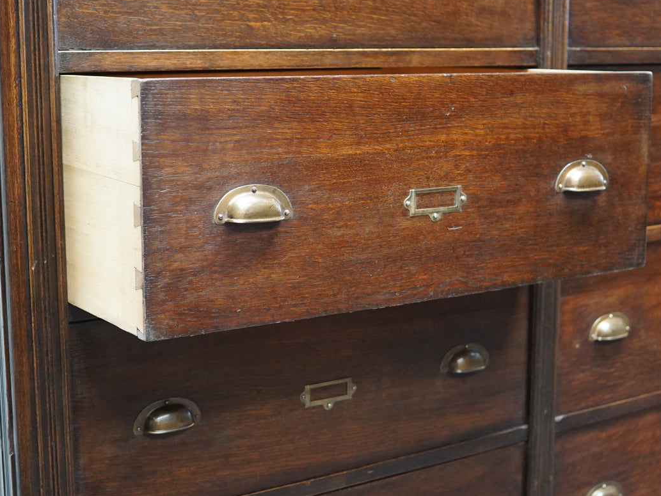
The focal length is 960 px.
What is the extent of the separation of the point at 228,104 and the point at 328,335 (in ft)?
1.22

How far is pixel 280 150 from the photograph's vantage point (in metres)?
0.79

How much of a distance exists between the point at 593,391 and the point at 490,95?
1.85ft

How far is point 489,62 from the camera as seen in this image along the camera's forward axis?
111 centimetres

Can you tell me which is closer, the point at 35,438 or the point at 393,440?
the point at 35,438

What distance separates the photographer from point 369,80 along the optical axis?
2.70 feet

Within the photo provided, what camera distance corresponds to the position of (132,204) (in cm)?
74

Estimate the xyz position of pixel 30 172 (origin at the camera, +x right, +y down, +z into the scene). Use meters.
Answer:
(-0.27, -0.07, 0.86)

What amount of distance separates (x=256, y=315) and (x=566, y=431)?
639mm

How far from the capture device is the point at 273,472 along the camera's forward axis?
1047 mm

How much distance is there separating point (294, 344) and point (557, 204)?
1.02 feet

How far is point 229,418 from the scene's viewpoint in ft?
3.30

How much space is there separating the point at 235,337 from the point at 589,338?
523 mm

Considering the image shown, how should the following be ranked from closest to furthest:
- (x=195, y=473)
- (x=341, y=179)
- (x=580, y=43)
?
(x=341, y=179) → (x=195, y=473) → (x=580, y=43)

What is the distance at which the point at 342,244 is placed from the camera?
2.73 ft

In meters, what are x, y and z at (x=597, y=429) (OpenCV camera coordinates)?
(0.36, 0.25, 1.32)

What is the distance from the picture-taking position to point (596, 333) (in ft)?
4.18

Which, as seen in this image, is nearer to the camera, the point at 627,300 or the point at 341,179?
the point at 341,179

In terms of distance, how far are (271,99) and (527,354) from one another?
59 cm

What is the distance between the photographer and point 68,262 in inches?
35.3

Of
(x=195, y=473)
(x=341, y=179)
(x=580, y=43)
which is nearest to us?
(x=341, y=179)

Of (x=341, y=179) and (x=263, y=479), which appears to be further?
(x=263, y=479)

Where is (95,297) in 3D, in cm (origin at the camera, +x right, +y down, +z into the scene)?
(-20, 4, 84)
